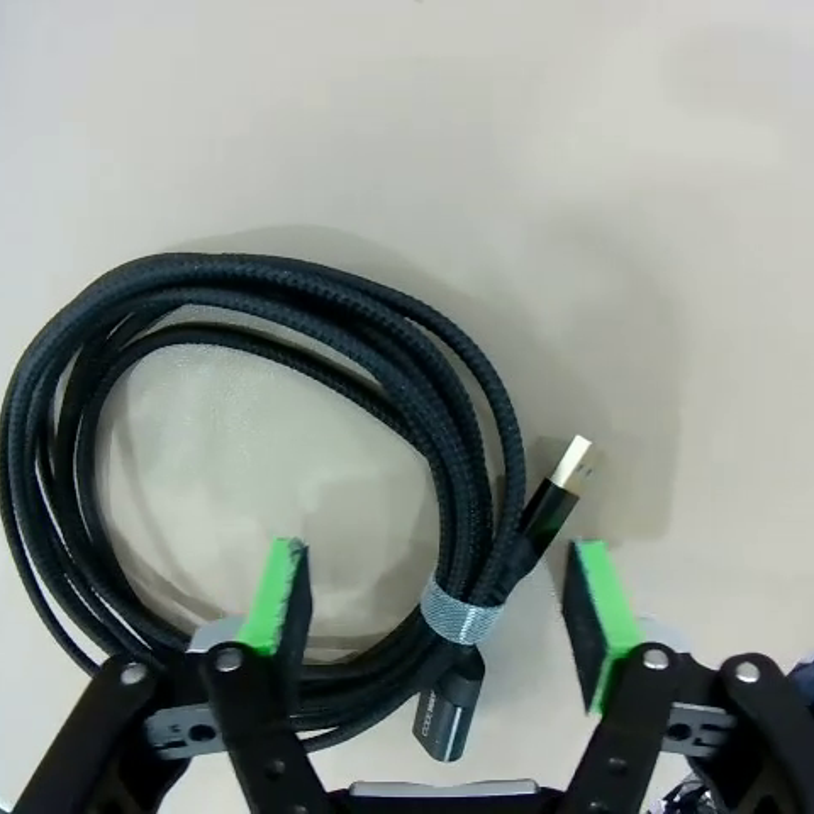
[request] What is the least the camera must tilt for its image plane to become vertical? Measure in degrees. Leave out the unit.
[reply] 73
